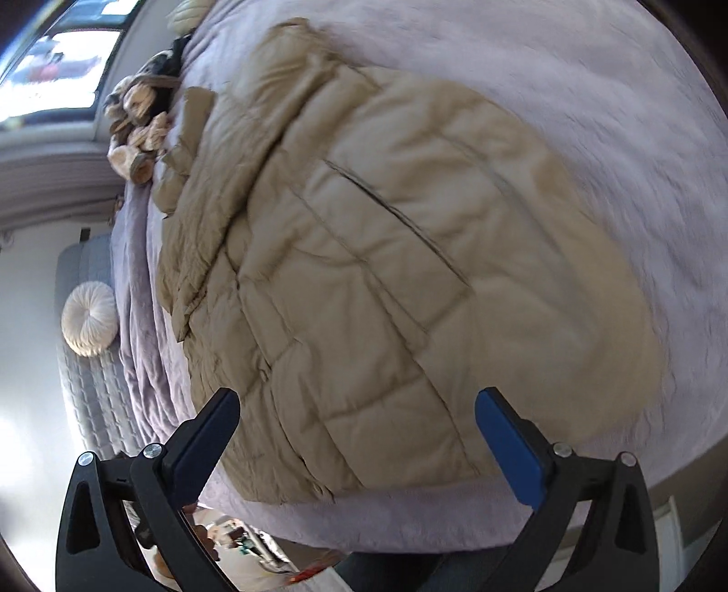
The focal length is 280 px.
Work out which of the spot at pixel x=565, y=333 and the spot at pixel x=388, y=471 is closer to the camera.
the spot at pixel x=565, y=333

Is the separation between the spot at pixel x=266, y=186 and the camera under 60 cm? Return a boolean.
true

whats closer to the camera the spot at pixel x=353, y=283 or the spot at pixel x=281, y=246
the spot at pixel x=353, y=283

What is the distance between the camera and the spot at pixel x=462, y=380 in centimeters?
about 14.0 cm

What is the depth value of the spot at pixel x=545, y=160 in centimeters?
about 10.2 cm

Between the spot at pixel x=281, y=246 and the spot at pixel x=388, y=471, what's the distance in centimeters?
about 19.6 cm

